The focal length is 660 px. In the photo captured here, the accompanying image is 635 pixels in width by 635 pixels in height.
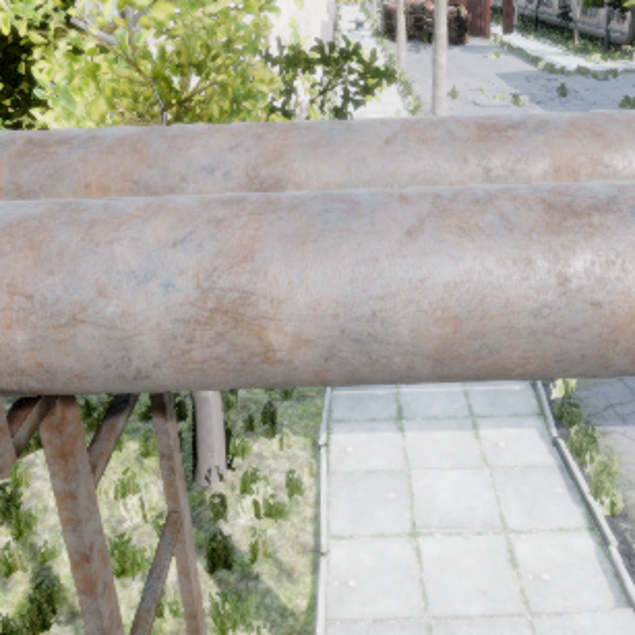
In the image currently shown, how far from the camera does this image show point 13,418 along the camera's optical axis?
203cm

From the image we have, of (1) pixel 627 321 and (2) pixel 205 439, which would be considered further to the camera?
(2) pixel 205 439

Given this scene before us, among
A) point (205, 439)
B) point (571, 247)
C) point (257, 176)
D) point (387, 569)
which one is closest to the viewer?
point (571, 247)

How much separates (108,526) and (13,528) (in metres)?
1.01

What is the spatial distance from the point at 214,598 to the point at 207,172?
17.7 feet

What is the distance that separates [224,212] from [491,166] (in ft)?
3.98

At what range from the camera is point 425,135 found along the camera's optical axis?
2.59 metres

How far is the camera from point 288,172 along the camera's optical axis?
8.46 feet

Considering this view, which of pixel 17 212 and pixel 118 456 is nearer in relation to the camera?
pixel 17 212

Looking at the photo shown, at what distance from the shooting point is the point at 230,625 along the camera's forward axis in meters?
6.95

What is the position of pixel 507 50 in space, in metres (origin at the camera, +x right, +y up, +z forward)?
(12.97, 18.18, 42.00)

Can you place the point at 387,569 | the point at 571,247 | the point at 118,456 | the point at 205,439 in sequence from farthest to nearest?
the point at 118,456 > the point at 205,439 > the point at 387,569 > the point at 571,247

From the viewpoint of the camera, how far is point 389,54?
41403 mm

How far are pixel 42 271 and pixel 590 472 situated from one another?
778 centimetres

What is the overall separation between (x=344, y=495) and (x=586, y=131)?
6593mm

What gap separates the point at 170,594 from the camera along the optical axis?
7.17m

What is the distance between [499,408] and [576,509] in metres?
1.93

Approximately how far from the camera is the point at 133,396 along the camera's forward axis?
9.73 ft

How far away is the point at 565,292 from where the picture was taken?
171 cm

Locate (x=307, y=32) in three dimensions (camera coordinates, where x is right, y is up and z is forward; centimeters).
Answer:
(-35, 982, 2135)

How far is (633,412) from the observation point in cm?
942

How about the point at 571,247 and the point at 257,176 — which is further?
the point at 257,176

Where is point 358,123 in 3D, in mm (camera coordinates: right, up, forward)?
(177, 828, 2683)
